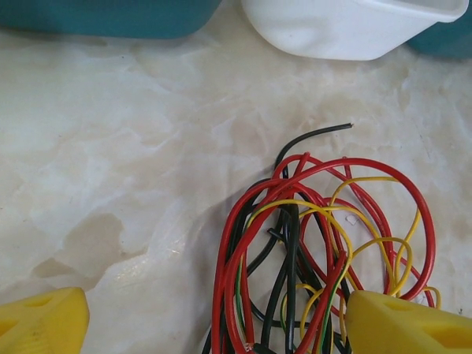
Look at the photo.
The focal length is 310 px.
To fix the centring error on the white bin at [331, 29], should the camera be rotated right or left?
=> right
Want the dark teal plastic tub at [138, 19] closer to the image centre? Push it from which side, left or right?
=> left
